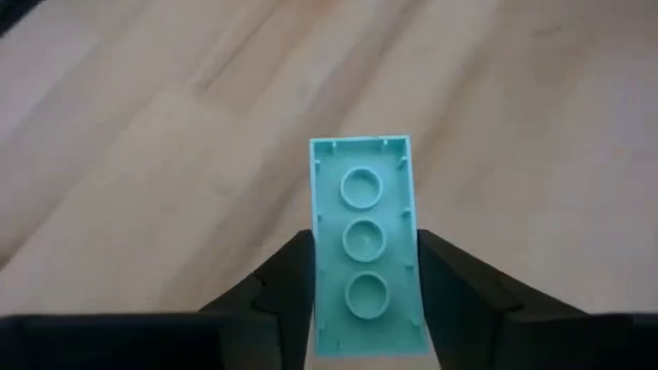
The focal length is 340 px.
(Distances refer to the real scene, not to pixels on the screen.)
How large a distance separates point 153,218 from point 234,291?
0.352 ft

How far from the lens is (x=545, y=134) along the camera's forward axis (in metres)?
0.170

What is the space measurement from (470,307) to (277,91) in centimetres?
13.9

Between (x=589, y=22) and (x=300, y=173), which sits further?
(x=589, y=22)

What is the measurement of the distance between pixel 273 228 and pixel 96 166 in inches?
3.58

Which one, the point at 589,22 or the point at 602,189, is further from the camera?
the point at 589,22

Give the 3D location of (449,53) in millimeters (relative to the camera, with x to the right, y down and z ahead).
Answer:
(66, -72, 182)

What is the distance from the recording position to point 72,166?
0.159 m

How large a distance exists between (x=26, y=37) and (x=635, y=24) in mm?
336

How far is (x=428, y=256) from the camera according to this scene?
0.088 metres

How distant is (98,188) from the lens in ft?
0.514

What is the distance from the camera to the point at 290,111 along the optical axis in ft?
0.558

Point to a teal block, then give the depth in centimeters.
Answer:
(364,246), 9.8 centimeters

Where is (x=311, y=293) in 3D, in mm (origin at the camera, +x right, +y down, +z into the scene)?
(-5, 29, 89)

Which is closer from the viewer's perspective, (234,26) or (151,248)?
(151,248)

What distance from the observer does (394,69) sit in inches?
7.03

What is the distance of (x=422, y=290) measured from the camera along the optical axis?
0.093 m

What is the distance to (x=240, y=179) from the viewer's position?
16.0 centimetres
